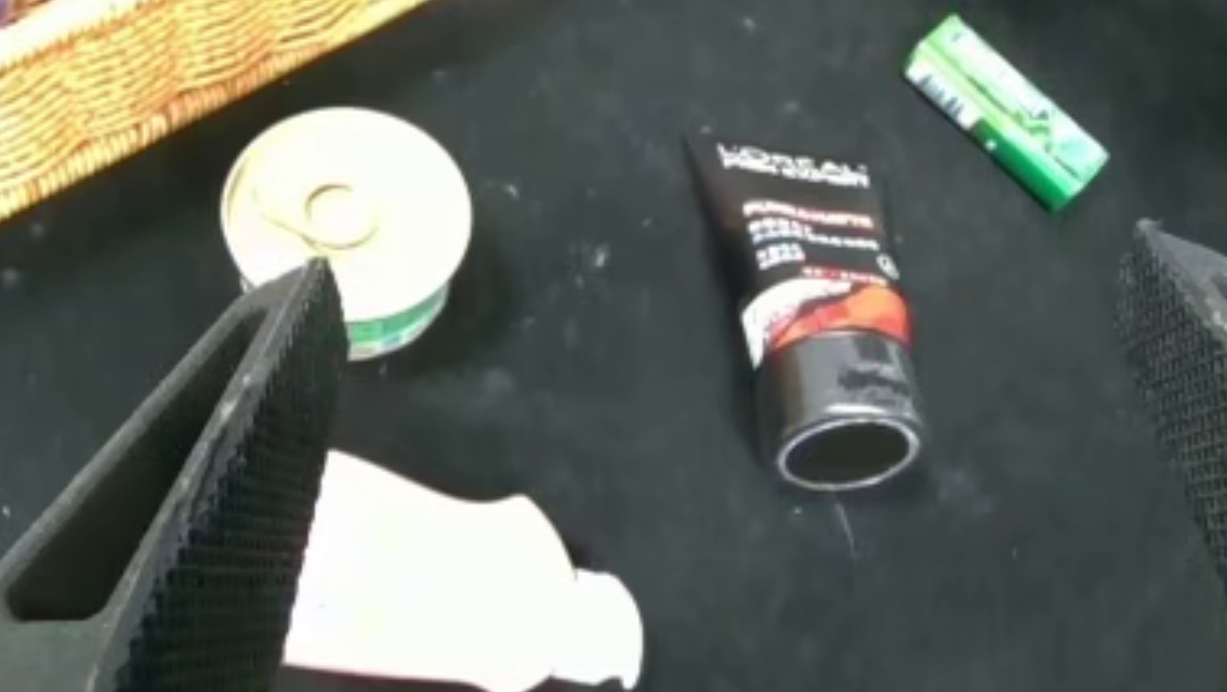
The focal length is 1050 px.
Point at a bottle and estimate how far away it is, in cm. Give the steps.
Position in the image: (446, 596)
Opposite edges: (457, 682), (497, 501)
Apparent size = √((497 − 457)² + (682 − 501)²) = 185 px
Actual size ≈ 4.6 cm
Depth = focal length × actual size / apparent size = 1050 × 4.6 / 185 = 26.1 cm
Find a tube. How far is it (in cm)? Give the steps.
Position in the image: (800, 222)
Opposite edges: (743, 322), (897, 283)
Apparent size = √((897 − 743)² + (322 − 283)²) = 159 px
Actual size ≈ 4.9 cm
Depth = focal length × actual size / apparent size = 1050 × 4.9 / 159 = 32.4 cm
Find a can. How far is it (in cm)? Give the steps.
Position in the image: (345, 186)
Opposite edges: (244, 149), (450, 286)
Apparent size = √((450 − 244)² + (286 − 149)²) = 247 px
Actual size ≈ 6.7 cm
Depth = focal length × actual size / apparent size = 1050 × 6.7 / 247 = 28.5 cm
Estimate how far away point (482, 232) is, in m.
0.33
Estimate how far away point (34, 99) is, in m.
0.27
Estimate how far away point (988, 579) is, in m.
0.33
